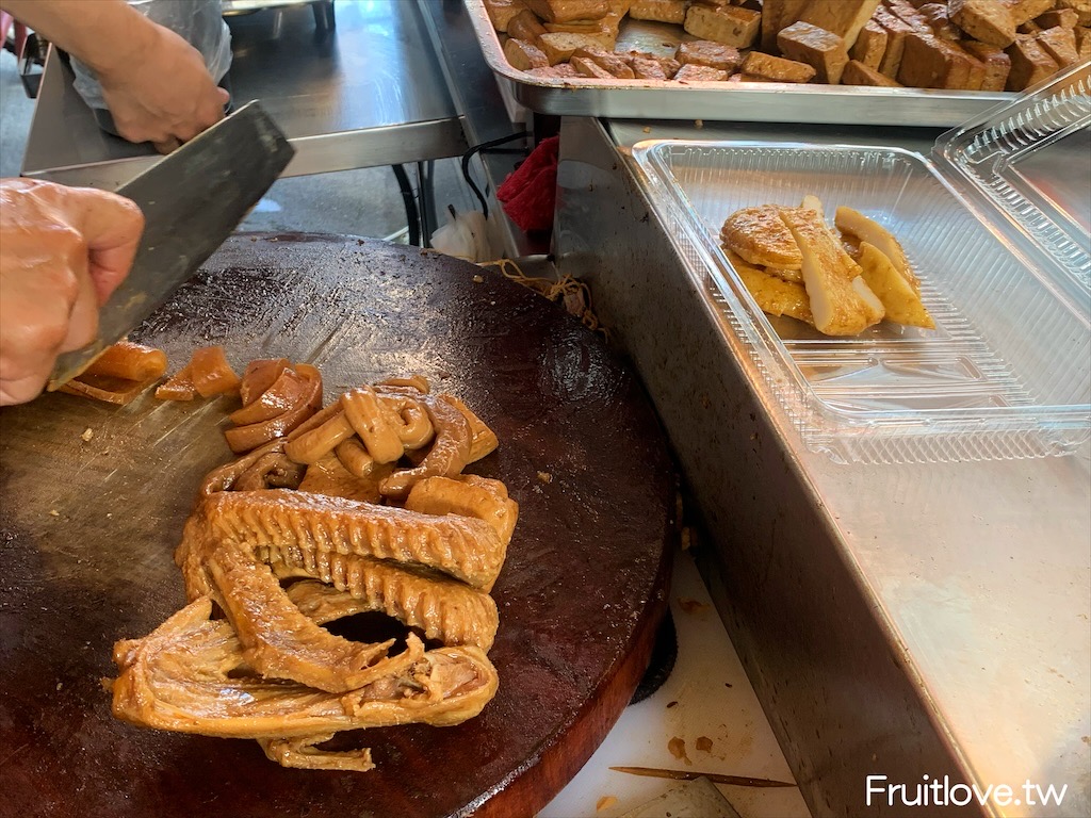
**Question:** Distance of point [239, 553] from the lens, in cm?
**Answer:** roughly 48.5 cm

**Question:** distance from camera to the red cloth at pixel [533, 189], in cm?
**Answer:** roughly 81.5 cm

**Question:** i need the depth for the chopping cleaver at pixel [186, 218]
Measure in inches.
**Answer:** roughly 22.9 in

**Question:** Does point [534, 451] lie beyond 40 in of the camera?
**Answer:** no

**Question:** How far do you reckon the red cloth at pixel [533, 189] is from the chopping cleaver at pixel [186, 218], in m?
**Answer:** roughly 0.313 m

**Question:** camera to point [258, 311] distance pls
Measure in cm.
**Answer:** roughly 66.2 cm

